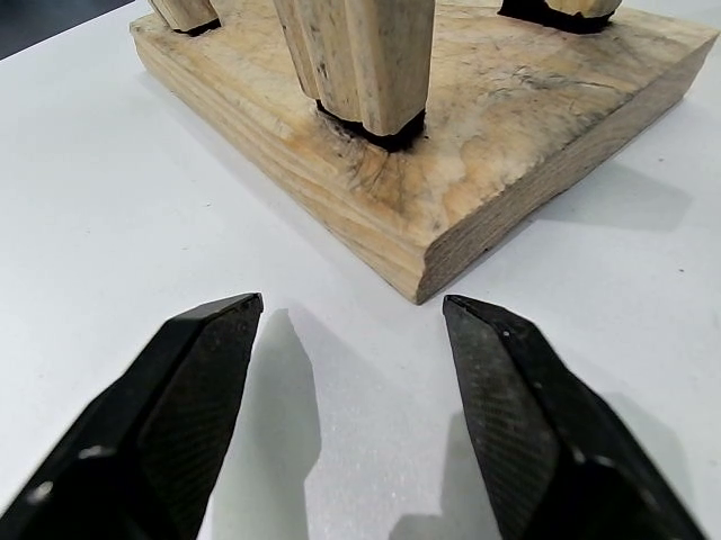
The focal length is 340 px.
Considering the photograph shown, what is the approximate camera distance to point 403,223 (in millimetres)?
93

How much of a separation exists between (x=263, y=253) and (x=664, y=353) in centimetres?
13.2

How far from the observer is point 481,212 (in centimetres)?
9.6

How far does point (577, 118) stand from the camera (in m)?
0.110

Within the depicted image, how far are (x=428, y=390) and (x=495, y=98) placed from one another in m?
0.104

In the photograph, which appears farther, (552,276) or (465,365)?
(552,276)

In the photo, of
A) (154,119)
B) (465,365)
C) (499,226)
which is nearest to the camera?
(465,365)

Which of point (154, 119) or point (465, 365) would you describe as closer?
point (465, 365)

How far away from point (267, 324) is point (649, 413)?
0.365 ft

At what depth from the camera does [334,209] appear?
118 mm

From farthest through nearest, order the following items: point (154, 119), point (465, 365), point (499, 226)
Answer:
point (154, 119), point (499, 226), point (465, 365)

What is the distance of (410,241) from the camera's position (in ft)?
0.295

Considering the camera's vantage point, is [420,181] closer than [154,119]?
Yes

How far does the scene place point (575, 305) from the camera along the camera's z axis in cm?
10.7

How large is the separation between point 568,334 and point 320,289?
7.9 centimetres

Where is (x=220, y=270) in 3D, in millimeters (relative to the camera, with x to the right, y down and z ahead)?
(-53, -6, 128)

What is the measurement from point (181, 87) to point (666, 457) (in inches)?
10.07

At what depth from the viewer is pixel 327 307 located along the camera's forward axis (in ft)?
0.377

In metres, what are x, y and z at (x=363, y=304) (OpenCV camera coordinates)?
(0.001, 0.006, 0.114)

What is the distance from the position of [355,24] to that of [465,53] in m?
0.084

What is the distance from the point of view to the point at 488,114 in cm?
11.6

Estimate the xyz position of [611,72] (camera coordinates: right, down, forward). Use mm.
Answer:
(92, -79, 124)

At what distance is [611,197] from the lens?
0.424 ft
